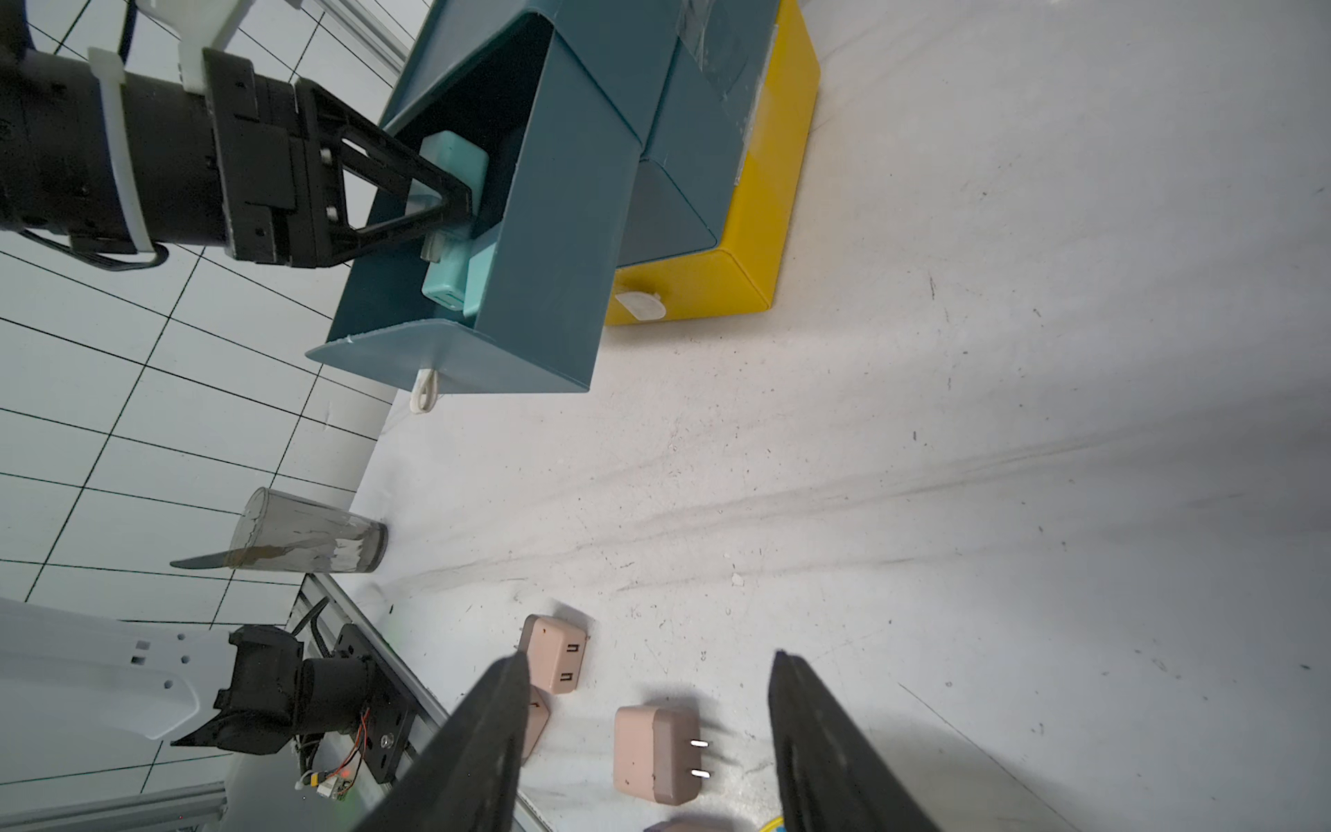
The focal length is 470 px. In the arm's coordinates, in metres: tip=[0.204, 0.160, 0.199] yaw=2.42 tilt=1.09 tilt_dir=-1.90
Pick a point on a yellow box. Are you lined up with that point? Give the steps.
Yellow box: pixel (723, 281)
Where the gripper would land if it went straight down: (877, 684)
Error right in the image ≈ -0.040 m
Error up in the image ≈ 0.226 m
Image right, in the arm's axes = (cos(yaw), sin(yaw)) = (cos(2.42), sin(2.42)) = (-0.751, 0.661)
Image up, in the arm's axes = (-sin(yaw), cos(yaw)) = (-0.661, -0.751)
Move = error right · image right + error up · image up = -0.040 · (-0.751, 0.661) + 0.226 · (-0.661, -0.751) = (-0.119, -0.196) m
Goal = tip + move = (0.204, 0.160) + (-0.119, -0.196) = (0.085, -0.036) m
Length of the move = √((-0.119)² + (-0.196)²) = 0.229 m
Lined up (within 0.02 m)? 0.229 ≥ 0.02, so no
